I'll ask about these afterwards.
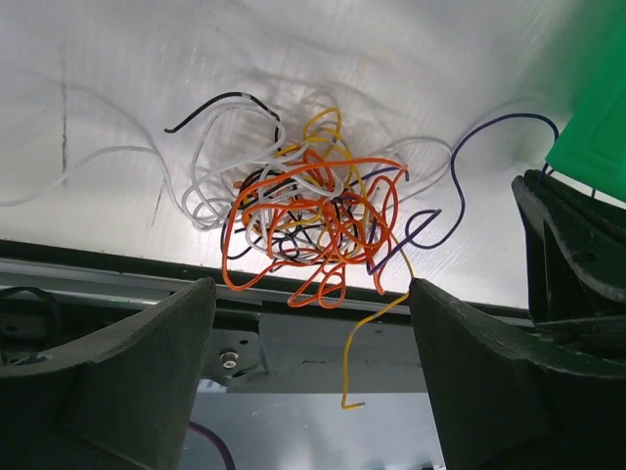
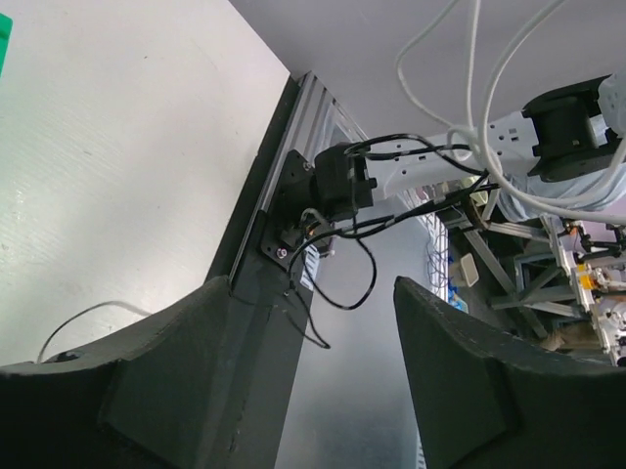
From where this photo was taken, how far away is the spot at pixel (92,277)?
34.6 centimetres

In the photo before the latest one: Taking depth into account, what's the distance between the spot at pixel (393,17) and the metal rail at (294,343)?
24.1 centimetres

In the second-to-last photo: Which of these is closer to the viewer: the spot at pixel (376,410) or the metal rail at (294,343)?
the metal rail at (294,343)

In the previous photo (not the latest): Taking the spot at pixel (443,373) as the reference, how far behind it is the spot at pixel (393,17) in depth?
3.3 centimetres

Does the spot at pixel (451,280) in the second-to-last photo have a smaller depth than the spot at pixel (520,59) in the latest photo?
yes

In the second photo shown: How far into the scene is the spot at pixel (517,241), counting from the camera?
336.8 centimetres

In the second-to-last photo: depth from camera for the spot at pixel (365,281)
27.3 centimetres

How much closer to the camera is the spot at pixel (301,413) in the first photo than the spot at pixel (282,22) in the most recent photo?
22.8 centimetres

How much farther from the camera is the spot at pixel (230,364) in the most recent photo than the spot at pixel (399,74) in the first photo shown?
26.7 centimetres

